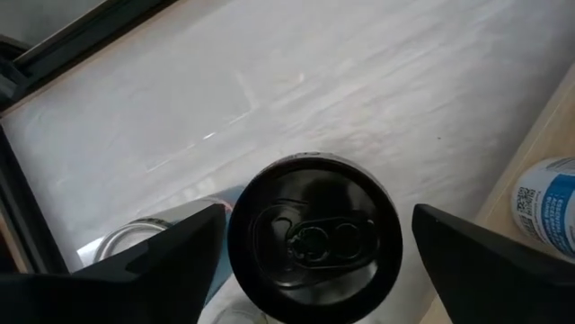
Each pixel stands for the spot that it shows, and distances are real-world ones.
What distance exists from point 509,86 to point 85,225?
1.291 feet

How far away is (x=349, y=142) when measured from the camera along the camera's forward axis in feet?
0.79

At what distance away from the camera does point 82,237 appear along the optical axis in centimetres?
28.4

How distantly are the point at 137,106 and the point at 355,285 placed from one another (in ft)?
0.85

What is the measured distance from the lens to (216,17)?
0.26 metres

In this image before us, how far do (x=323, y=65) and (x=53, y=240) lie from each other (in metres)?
0.31

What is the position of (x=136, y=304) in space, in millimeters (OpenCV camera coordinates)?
(-31, 28, 57)

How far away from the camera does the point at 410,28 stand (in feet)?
0.76

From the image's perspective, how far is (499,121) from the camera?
8.77 inches

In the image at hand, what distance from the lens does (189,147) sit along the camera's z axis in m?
0.26

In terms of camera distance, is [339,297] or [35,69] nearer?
[339,297]

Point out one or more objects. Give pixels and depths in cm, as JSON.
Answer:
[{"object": "black-topped can", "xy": [313, 238], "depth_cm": 9.2}]

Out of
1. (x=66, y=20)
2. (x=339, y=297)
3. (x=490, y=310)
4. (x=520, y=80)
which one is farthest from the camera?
(x=66, y=20)

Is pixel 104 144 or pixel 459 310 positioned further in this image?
pixel 104 144

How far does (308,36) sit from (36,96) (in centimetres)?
27.6

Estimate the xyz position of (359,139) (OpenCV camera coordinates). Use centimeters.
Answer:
(5.7, -2.1, 24.0)

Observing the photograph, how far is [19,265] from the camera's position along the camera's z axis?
29.2cm

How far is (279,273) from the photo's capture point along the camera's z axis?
9.3 centimetres
